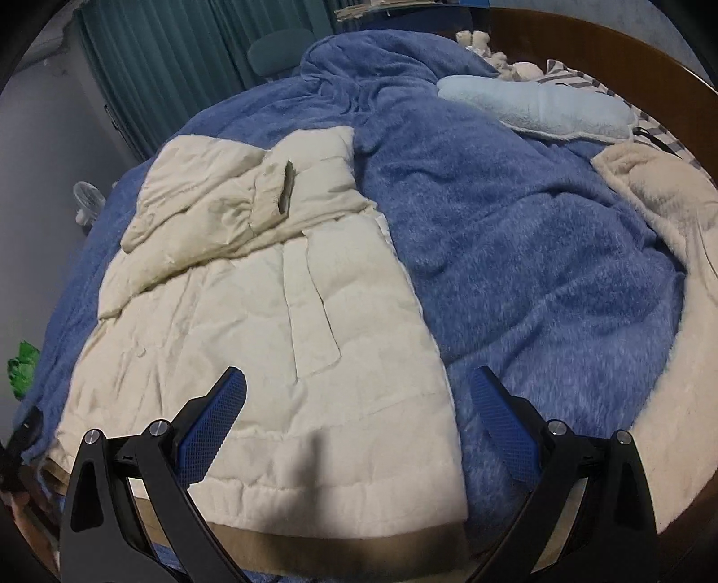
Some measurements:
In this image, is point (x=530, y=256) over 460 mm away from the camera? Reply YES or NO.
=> NO
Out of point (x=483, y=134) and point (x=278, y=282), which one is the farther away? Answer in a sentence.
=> Comparing point (x=278, y=282) and point (x=483, y=134), the more distant object is point (x=483, y=134).
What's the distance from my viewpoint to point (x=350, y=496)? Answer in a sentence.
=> Measured from the camera, point (x=350, y=496) is 110 mm away.
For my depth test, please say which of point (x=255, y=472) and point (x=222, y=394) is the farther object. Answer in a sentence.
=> Of the two, point (x=255, y=472) and point (x=222, y=394), the farther is point (x=255, y=472).
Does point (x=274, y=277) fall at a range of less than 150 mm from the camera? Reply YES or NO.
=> NO
